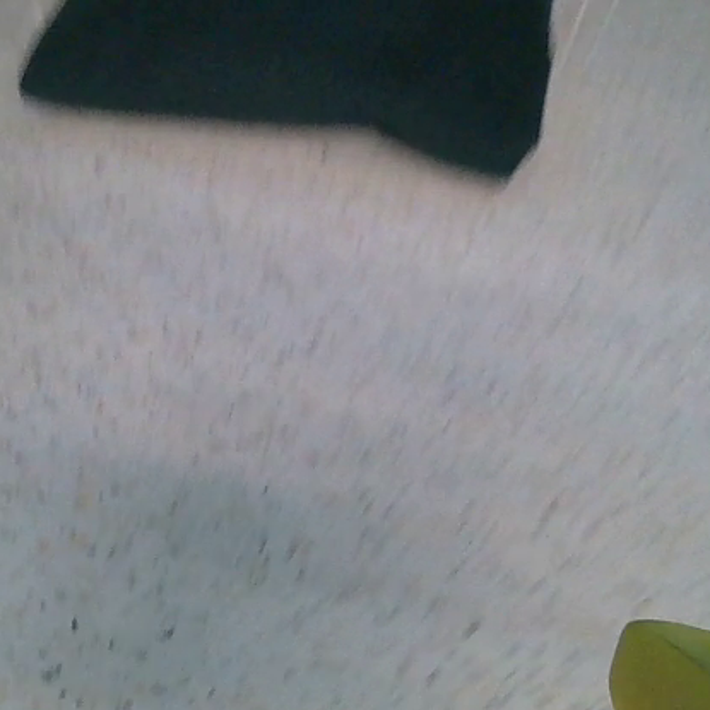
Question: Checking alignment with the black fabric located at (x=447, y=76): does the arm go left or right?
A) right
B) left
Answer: A

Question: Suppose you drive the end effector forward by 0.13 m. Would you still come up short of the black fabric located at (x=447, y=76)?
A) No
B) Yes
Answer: B

